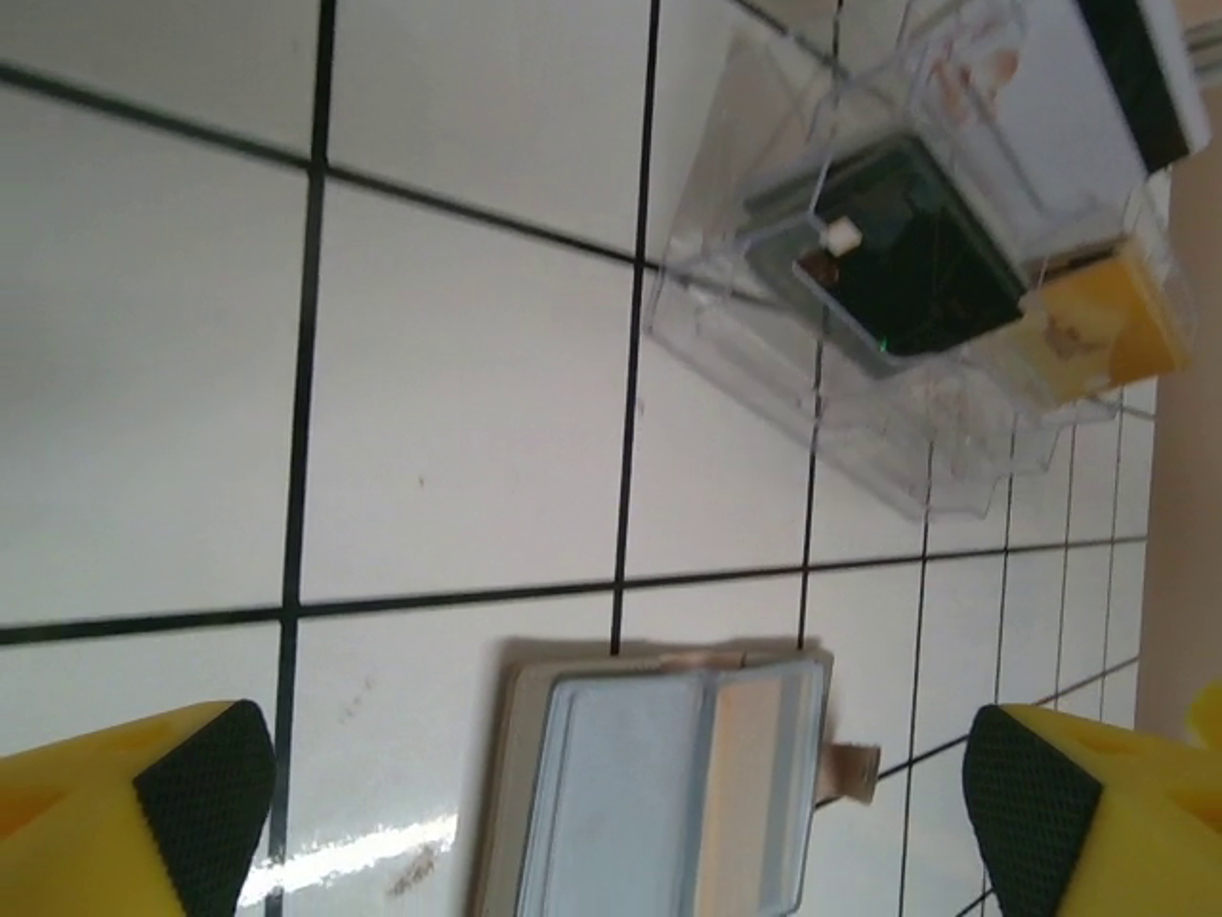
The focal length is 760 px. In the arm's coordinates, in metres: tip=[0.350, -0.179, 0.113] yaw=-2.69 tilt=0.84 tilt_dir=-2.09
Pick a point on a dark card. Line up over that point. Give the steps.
Dark card: pixel (898, 268)
Spot straight below the gripper: (302, 604)
Offset right in the image ~ 0.158 m
Offset up in the image ~ 0.089 m
Image right, in the arm's axes = (cos(yaw), sin(yaw)) = (cos(-2.69), sin(-2.69)) = (-0.900, -0.436)
Image up, in the arm's axes = (-sin(yaw), cos(yaw)) = (0.436, -0.900)
Move = offset right * image right + offset up * image up = 0.158 * (-0.900, -0.436) + 0.089 * (0.436, -0.900) = (-0.103, -0.149) m
New position = tip + move = (0.350, -0.179) + (-0.103, -0.149) = (0.247, -0.328) m
Length of the move = sqrt((-0.103)**2 + (-0.149)**2) = 0.181 m
Lined up to begin with (within 0.02 m)? 0.181 >= 0.02, so no
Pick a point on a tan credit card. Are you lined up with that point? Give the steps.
Tan credit card: pixel (760, 763)
Spot straight below the gripper: (302, 604)
Offset right in the image ~ 0.157 m
Offset up in the image ~ -0.078 m
Image right, in the arm's axes = (cos(yaw), sin(yaw)) = (cos(-2.69), sin(-2.69)) = (-0.900, -0.436)
Image up, in the arm's axes = (-sin(yaw), cos(yaw)) = (0.436, -0.900)
Move = offset right * image right + offset up * image up = 0.157 * (-0.900, -0.436) + (-0.078) * (0.436, -0.900) = (-0.175, 0.002) m
New position = tip + move = (0.350, -0.179) + (-0.175, 0.002) = (0.175, -0.177) m
Length of the move = sqrt((-0.175)**2 + 0.002**2) = 0.175 m
Lined up (within 0.02 m)? 0.175 >= 0.02, so no
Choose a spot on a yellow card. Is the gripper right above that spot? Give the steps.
Yellow card: pixel (1098, 316)
Spot straight below the gripper: (302, 604)
Offset right in the image ~ 0.247 m
Offset up in the image ~ 0.081 m
Image right, in the arm's axes = (cos(yaw), sin(yaw)) = (cos(-2.69), sin(-2.69)) = (-0.900, -0.436)
Image up, in the arm's axes = (-sin(yaw), cos(yaw)) = (0.436, -0.900)
Move = offset right * image right + offset up * image up = 0.247 * (-0.900, -0.436) + 0.081 * (0.436, -0.900) = (-0.187, -0.181) m
New position = tip + move = (0.350, -0.179) + (-0.187, -0.181) = (0.163, -0.360) m
Length of the move = sqrt((-0.187)**2 + (-0.181)**2) = 0.260 m
Lined up (within 0.02 m)? 0.260 >= 0.02, so no
